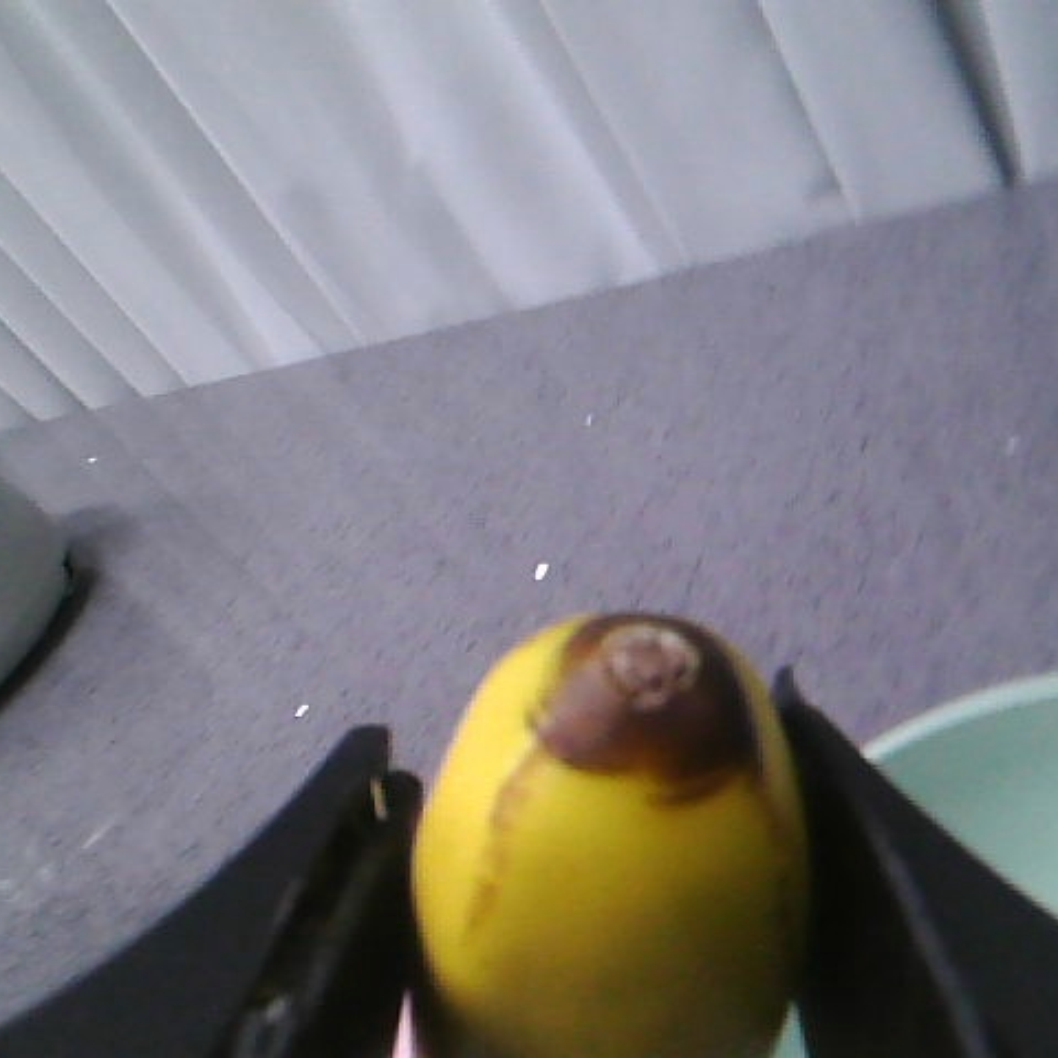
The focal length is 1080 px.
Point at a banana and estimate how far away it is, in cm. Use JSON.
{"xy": [609, 858], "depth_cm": 8.6}
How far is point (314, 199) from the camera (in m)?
0.786
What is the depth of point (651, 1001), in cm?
8.7
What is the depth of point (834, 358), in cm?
56.4
